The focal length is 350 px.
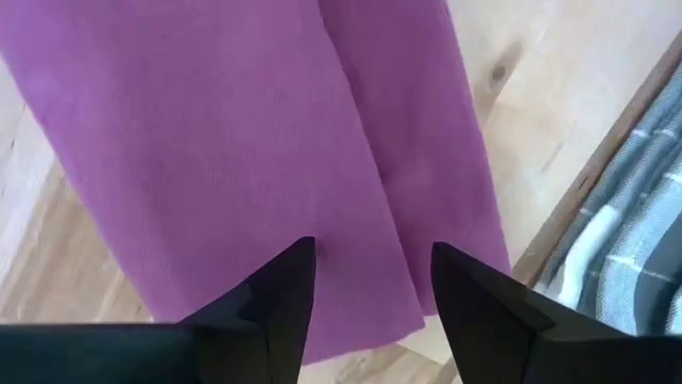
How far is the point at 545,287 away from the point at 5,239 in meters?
0.203

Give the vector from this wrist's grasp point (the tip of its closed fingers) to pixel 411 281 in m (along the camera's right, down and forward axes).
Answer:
(0.015, 0.015, 0.020)

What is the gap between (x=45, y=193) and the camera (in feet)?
0.386

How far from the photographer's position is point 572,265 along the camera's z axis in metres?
0.131

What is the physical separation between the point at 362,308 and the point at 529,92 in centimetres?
10.0

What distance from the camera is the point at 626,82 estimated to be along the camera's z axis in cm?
12.5

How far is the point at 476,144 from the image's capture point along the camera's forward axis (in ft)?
0.400

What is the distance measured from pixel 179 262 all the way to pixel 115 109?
0.056 m

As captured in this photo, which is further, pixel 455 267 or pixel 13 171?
pixel 13 171

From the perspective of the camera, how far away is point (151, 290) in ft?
0.409

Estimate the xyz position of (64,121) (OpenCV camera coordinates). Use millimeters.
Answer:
(-91, -23, 111)

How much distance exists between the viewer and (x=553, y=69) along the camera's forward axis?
0.401 ft

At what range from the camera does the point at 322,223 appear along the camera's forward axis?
0.122 m

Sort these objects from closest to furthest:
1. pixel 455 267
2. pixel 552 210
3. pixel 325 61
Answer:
pixel 455 267 < pixel 325 61 < pixel 552 210

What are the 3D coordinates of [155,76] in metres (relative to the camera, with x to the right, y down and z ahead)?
(-0.061, -0.038, 0.110)

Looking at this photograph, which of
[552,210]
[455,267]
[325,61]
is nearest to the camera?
[455,267]

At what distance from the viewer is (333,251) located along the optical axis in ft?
0.406

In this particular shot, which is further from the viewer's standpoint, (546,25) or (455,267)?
(546,25)

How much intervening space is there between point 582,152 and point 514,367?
100 millimetres

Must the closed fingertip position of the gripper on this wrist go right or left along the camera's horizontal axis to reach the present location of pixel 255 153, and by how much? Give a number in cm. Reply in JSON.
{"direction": "left", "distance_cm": 4.0}

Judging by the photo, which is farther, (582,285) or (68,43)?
(582,285)

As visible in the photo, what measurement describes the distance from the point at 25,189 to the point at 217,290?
0.243ft

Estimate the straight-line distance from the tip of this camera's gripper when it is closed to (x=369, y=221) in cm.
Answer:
1.6

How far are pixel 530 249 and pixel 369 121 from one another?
82mm

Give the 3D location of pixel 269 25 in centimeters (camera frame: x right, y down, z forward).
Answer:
(-2.4, -5.4, 10.9)

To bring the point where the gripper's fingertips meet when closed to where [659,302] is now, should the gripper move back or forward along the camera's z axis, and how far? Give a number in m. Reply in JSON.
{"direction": "forward", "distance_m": 0.024}

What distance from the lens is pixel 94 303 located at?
0.418 feet
